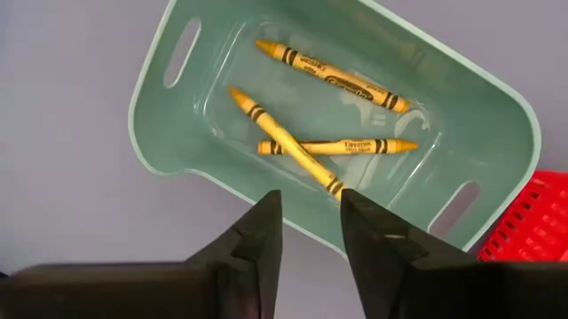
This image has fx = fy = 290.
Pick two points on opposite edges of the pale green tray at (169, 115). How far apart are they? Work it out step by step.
True span ≈ 15.6 cm
Edges: (154, 38), (514, 197)
Apparent span = √((514 − 154)² + (197 − 38)²) = 394 px
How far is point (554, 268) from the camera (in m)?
0.04
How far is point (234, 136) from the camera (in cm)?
18.1
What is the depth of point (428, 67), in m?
0.12
